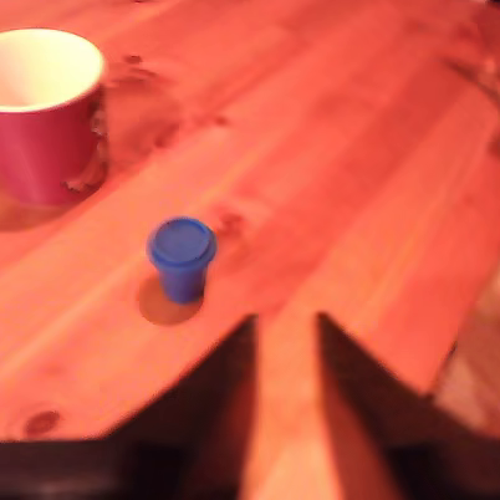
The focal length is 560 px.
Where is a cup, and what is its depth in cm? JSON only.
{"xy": [29, 115], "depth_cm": 29.4}
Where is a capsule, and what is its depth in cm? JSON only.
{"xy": [180, 256], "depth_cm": 28.6}
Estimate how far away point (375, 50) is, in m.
0.521
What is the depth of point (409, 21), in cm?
56.5
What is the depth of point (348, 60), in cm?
50.6
